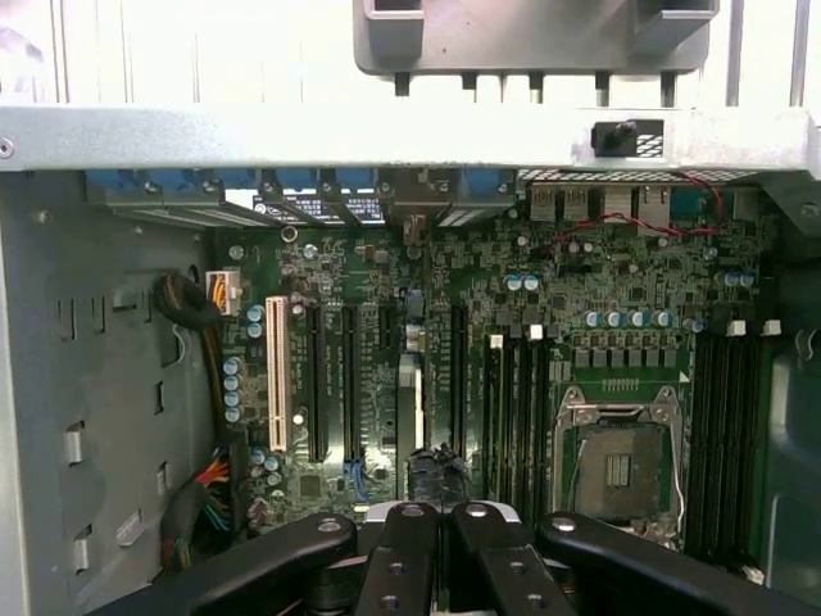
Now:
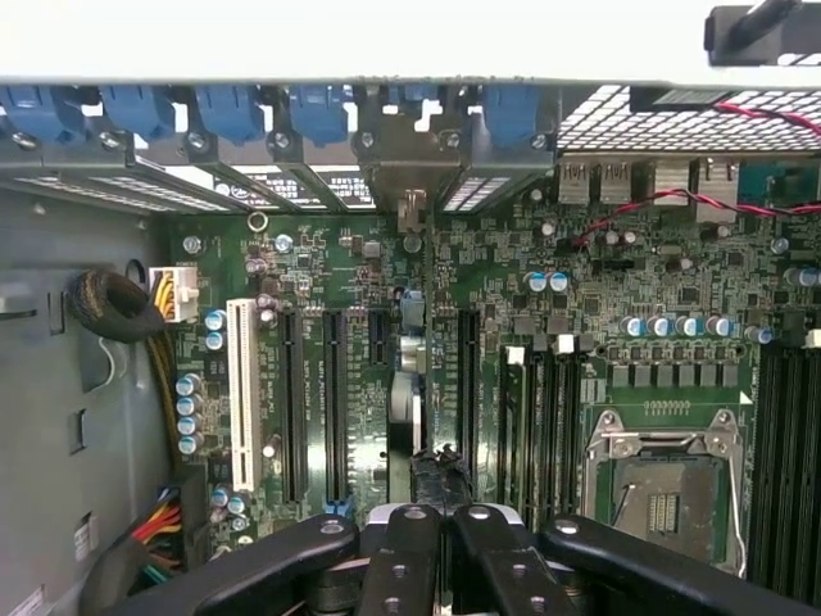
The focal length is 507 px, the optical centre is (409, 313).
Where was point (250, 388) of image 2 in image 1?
[284, 368]
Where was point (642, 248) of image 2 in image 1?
[599, 255]
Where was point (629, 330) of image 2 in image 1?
[588, 321]
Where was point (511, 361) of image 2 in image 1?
[492, 346]
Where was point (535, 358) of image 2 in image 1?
[512, 344]
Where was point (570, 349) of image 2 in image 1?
[539, 336]
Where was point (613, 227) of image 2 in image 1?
[576, 239]
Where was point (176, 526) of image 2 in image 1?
[225, 478]
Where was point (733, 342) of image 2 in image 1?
[673, 331]
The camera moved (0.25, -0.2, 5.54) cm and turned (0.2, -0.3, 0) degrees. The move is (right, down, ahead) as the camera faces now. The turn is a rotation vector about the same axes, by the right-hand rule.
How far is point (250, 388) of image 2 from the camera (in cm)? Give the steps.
Match in image 1: (284, 368)
Lens distortion: small
With the camera's turn undone = (284, 368) rotated by (-0.2, 0.3, 0) degrees = (287, 370)
Shift in x = 287 - 250 = 37 px
Pixels from centre = 287 - 409 = -122 px
Depth = (focal length · move right - pixels from centre · move ahead) / shift = (507 · 0.25 - (-122) · 5.54) / 37 = (126.75 - (-675.88)) / 37 = 802.63 / 37 = 21.7 cm
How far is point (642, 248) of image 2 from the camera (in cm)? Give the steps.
Match in image 1: (599, 255)
Lens distortion: small
With the camera's turn undone = (599, 255) rotated by (-0.2, 0.3, 0) degrees = (602, 257)
Shift in x = 602 - 642 = -40 px
Pixels from centre = 602 - 409 = 193 px
Depth = (focal length · move right - pixels from centre · move ahead) / shift = (507 · 0.25 - 193 · 5.54) / (-40) = (126.75 - 1069.22) / (-40) = -942.47 / (-40) = 23.6 cm
